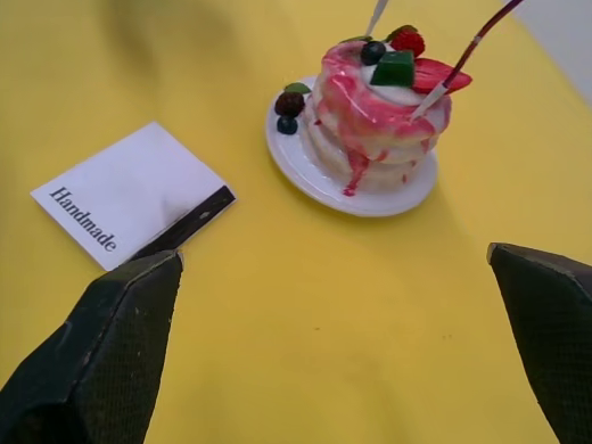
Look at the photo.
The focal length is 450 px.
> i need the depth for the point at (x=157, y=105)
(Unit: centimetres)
The point at (x=157, y=105) has a depth from the camera of 28.9 centimetres.
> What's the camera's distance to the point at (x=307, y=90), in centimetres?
The range from the camera to the point at (x=307, y=90) is 30.2 centimetres.
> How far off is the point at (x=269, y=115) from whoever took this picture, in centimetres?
Looking through the camera, the point at (x=269, y=115) is about 29.1 centimetres away.
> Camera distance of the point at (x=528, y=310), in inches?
Looking through the camera, the point at (x=528, y=310) is about 3.4 inches away.
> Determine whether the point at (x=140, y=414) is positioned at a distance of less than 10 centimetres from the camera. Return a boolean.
True
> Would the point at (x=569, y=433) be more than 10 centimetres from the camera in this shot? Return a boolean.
False
